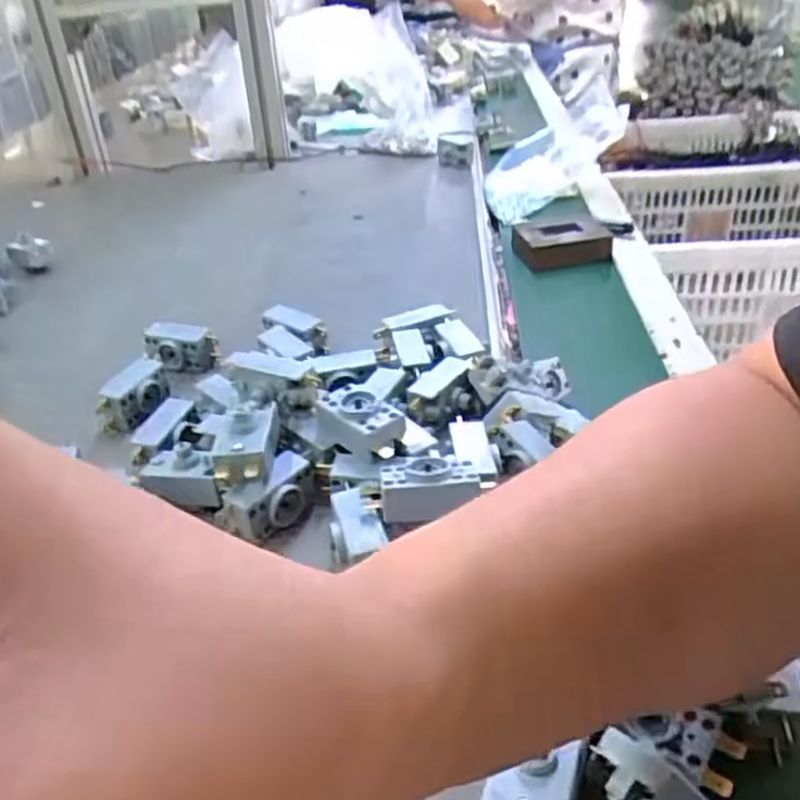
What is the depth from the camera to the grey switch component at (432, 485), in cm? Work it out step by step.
Opposite edges: (380, 493), (483, 484)
Real size parallel to the image plane ≈ 5.0 cm
Size in pixels = √((483 - 380)² + (493 - 484)²) = 103 px
Focal length ≈ 760 px
Distance = focal length × real size / size in pixels = 760 × 5.0 / 103 = 36.9 cm
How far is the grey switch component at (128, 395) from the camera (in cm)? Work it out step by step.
Opposite edges: (162, 364), (101, 426)
Real size parallel to the image plane ≈ 5.6 cm
Size in pixels = √((162 - 101)² + (426 - 364)²) = 87 px
Distance = focal length × real size / size in pixels = 760 × 5.6 / 87 = 48.9 cm
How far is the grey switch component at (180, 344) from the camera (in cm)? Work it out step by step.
Opposite edges: (144, 345), (218, 349)
Real size parallel to the image plane ≈ 5.3 cm
Size in pixels = √((218 - 144)² + (349 - 345)²) = 74 px
Distance = focal length × real size / size in pixels = 760 × 5.3 / 74 = 54.4 cm
